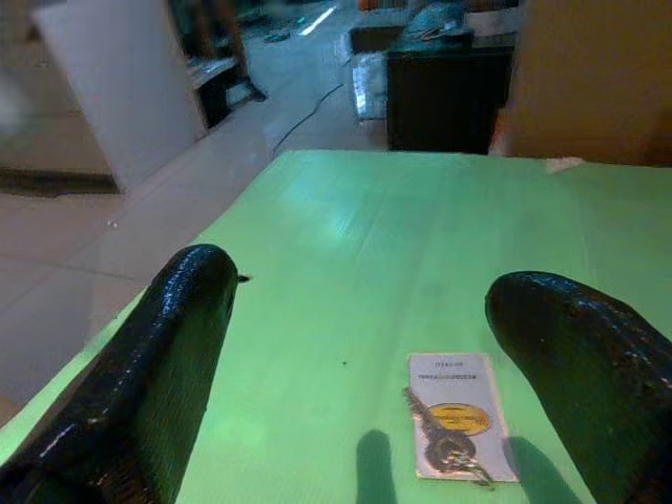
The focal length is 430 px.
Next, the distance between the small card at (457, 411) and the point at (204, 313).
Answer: Around 7.5 in
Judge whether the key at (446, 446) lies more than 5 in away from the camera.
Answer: Yep
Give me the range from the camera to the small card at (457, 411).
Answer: Around 9.1 in
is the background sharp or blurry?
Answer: a bit blurry
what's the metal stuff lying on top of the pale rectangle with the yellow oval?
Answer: keys
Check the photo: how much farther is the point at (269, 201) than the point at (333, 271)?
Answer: Around 4.4 in
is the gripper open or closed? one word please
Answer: open
